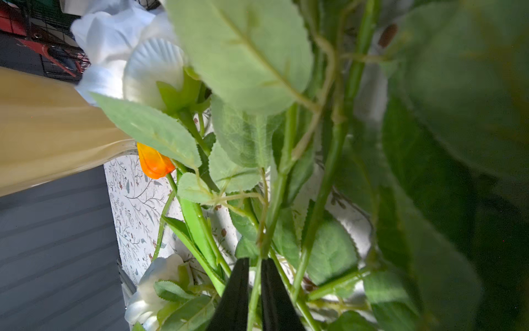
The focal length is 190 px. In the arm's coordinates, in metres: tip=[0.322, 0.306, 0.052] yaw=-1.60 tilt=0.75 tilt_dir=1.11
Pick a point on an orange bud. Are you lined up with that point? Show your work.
Orange bud: at (157, 166)
Where the gripper would land if it went straight down: (291, 238)
Offset right in the image ≈ -0.125 m
Offset up in the image ≈ 0.032 m
Image right, in the arm's axes = (cos(yaw), sin(yaw)) = (cos(-1.60), sin(-1.60)) = (-0.029, -1.000)
Image up, in the arm's axes = (-sin(yaw), cos(yaw)) = (1.000, -0.029)
Move = offset right × image right + offset up × image up = -0.125 × (-0.029, -1.000) + 0.032 × (1.000, -0.029) = (0.036, 0.124) m
Target = tip + move = (0.322, 0.306) + (0.036, 0.124) = (0.358, 0.430) m
Distance to move = √(0.036² + 0.124²) = 0.129 m
Lined up (within 0.02 m)? 0.129 ≥ 0.02, so no
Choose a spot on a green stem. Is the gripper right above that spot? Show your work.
Green stem: at (355, 276)
Where the gripper would land if it went straight down: (291, 238)
Offset right in the image ≈ 0.038 m
Offset up in the image ≈ -0.008 m
Image right, in the arm's axes = (cos(yaw), sin(yaw)) = (cos(-1.60), sin(-1.60)) = (-0.029, -1.000)
Image up, in the arm's axes = (-sin(yaw), cos(yaw)) = (1.000, -0.029)
Move = offset right × image right + offset up × image up = 0.038 × (-0.029, -1.000) + (-0.008) × (1.000, -0.029) = (-0.009, -0.038) m
Target = tip + move = (0.322, 0.306) + (-0.009, -0.038) = (0.313, 0.268) m
Distance to move = √((-0.009)² + (-0.038)²) = 0.039 m
Lined up (within 0.02 m)? 0.039 ≥ 0.02, so no
